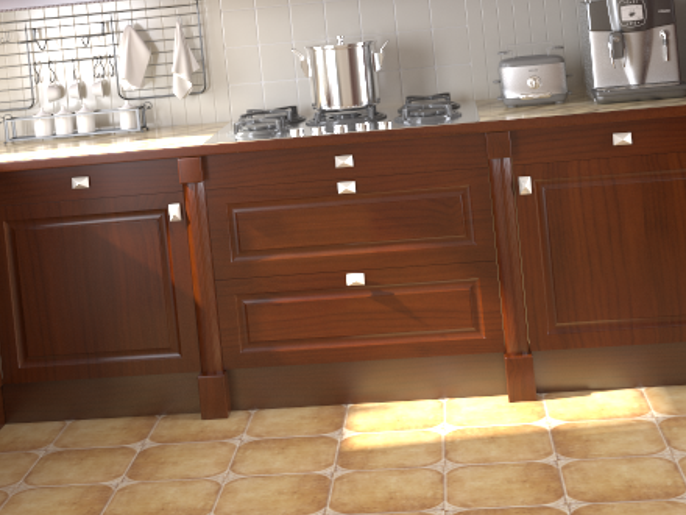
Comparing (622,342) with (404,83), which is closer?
(622,342)

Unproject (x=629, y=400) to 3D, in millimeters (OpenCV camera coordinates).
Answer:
(800, 388, 4056)

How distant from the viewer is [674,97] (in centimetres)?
408

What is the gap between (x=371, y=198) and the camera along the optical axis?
4078mm

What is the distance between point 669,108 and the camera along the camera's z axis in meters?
3.91

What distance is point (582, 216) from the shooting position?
13.2ft

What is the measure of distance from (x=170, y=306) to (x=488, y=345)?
94 cm

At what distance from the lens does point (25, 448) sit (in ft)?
13.4

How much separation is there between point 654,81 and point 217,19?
1434 mm

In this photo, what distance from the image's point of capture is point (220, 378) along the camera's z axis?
4.17 meters

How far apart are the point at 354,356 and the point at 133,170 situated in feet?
2.79

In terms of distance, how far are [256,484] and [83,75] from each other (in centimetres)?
167

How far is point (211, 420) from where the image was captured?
4.19 metres

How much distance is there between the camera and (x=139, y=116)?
4.51 m

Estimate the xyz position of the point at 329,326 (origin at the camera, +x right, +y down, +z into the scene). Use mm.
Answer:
(-41, 198, 4159)

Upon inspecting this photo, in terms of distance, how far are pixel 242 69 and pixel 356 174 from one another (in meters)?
0.76

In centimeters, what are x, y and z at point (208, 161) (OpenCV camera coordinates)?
(-40, -28, 408)

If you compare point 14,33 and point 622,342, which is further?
point 14,33

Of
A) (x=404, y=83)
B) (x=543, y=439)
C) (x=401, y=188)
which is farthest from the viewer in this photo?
(x=404, y=83)

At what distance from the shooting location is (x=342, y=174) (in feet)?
13.3

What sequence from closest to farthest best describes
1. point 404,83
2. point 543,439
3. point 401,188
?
point 543,439
point 401,188
point 404,83

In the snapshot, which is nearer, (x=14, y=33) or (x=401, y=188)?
(x=401, y=188)

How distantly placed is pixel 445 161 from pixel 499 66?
0.40m
